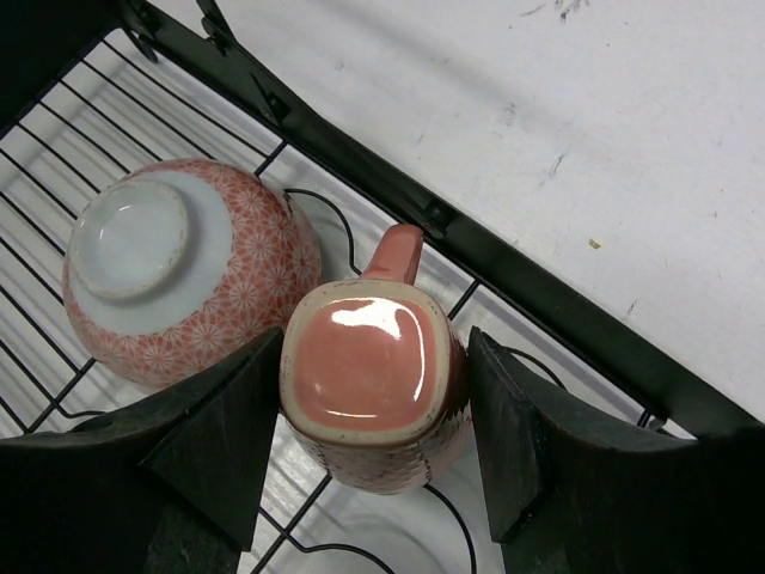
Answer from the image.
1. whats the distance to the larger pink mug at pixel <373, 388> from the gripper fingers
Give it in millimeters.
35 mm.
